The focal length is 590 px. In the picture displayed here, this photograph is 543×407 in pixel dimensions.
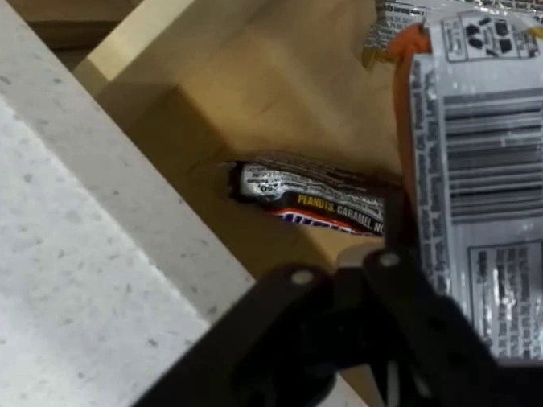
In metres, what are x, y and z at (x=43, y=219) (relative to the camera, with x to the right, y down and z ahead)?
(-0.063, 0.004, 0.179)

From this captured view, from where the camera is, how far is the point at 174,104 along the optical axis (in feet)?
1.068

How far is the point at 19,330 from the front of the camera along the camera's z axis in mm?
192

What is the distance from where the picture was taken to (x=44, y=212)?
0.178m

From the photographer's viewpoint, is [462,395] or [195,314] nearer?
[462,395]

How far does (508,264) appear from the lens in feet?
0.450

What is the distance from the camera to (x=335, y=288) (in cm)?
12.6

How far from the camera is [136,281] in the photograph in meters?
0.177

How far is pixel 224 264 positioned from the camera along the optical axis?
20.0cm

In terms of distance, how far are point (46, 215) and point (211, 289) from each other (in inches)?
1.99

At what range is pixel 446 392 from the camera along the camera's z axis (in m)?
0.080

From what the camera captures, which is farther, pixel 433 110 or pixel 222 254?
pixel 222 254

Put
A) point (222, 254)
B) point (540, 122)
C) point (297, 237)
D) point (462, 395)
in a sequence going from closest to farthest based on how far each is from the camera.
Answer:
point (462, 395), point (540, 122), point (222, 254), point (297, 237)

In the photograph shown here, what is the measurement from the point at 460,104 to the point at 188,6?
13.1cm

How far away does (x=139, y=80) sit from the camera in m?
0.266

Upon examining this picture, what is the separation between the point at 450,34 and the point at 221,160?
0.209m

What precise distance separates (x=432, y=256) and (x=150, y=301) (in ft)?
0.274

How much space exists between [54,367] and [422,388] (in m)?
0.139

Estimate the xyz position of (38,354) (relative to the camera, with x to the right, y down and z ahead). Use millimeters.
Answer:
(-68, 45, 193)

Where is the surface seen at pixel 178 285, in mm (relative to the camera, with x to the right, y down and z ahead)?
(-26, 23, 176)

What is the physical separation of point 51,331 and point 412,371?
132mm

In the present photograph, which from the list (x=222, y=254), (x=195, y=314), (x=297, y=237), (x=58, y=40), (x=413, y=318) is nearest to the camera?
(x=413, y=318)

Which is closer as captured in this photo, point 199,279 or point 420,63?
point 420,63
